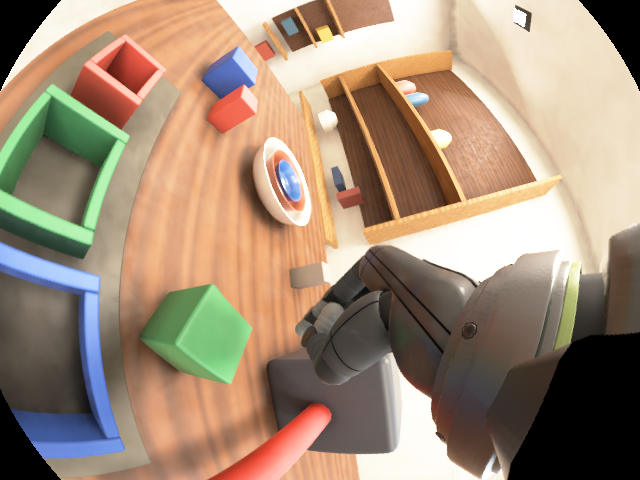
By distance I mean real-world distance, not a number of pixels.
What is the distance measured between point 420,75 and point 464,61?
0.931 meters

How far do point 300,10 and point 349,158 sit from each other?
1.902 m

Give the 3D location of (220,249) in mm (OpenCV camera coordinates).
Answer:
(-132, 13, 262)

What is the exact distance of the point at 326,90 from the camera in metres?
2.112

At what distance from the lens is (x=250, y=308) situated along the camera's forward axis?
0.938 feet

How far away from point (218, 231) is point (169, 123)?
167 millimetres

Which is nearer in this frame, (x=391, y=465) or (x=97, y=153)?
(x=97, y=153)

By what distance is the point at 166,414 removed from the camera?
0.365 feet

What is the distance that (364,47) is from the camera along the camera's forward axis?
1.959 m

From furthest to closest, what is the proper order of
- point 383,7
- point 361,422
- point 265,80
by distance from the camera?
point 383,7, point 265,80, point 361,422

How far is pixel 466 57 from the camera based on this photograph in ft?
5.328

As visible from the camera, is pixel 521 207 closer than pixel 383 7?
Yes

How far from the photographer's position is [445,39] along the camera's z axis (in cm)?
165.7

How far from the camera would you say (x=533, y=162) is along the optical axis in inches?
46.43

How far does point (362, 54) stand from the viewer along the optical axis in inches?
81.35

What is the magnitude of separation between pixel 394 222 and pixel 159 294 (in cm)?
127.3

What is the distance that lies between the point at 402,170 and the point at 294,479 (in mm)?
1906

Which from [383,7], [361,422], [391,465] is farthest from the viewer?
[383,7]

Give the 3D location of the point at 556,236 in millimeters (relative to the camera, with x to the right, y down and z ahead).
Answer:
(1980, -29, 978)

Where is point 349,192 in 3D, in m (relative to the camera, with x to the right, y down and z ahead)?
(0.220, -0.355, 1.551)

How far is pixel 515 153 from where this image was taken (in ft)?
4.086

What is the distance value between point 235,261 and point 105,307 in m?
0.195

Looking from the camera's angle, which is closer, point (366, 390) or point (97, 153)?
point (97, 153)
